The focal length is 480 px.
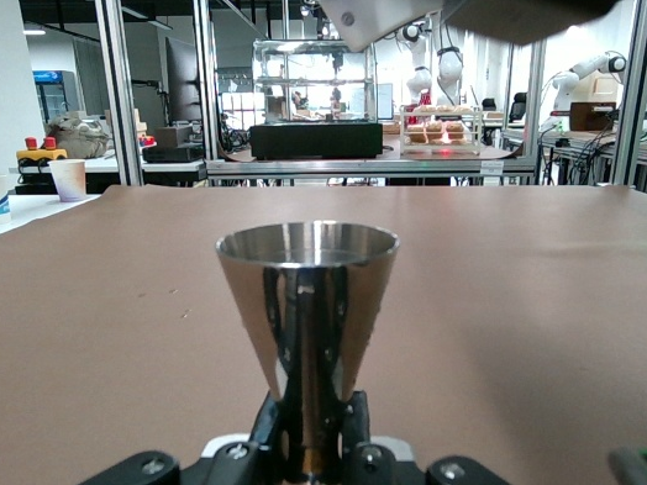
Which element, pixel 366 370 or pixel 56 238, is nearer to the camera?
pixel 366 370

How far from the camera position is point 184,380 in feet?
1.121

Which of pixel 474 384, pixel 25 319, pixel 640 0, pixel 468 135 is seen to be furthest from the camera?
pixel 468 135

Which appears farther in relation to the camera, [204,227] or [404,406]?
[204,227]

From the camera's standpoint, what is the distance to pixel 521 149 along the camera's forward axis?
67.97 inches

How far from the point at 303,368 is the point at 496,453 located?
198mm

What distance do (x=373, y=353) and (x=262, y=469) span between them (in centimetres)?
25.9

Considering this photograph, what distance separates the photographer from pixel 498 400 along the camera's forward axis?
0.305m

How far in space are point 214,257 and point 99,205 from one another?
18.70 inches

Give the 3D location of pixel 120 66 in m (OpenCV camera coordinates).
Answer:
(-0.442, -0.385, 1.068)

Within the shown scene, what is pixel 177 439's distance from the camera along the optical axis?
0.280 m

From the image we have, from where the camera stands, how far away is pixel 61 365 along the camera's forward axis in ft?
1.205

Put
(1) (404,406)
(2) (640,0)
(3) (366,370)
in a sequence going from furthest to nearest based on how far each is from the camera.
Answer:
(2) (640,0)
(3) (366,370)
(1) (404,406)

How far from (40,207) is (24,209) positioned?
1.12 inches

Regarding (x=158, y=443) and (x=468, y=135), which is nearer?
(x=158, y=443)

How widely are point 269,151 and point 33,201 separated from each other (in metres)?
0.839

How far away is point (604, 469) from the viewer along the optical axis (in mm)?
242

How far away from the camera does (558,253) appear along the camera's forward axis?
0.606m

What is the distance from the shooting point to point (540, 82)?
164.2 cm

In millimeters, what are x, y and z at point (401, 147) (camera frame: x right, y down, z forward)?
(319, -385, 1938)

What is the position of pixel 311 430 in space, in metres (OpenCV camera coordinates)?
(-0.003, 0.048, 0.121)

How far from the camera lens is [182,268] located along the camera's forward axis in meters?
0.588

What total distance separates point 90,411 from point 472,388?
0.824 ft
